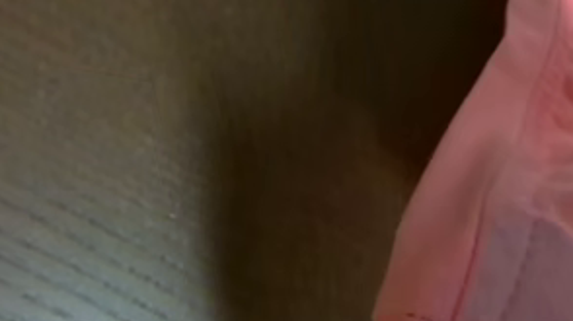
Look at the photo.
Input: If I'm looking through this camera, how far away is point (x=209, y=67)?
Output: 0.185 m
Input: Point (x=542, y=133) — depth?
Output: 0.181 m
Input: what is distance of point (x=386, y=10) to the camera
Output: 0.190 m
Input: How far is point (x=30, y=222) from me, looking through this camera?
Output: 0.179 m
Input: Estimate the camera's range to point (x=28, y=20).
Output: 0.181 m
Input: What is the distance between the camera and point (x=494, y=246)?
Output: 0.169 m
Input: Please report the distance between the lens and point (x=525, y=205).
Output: 0.175 m
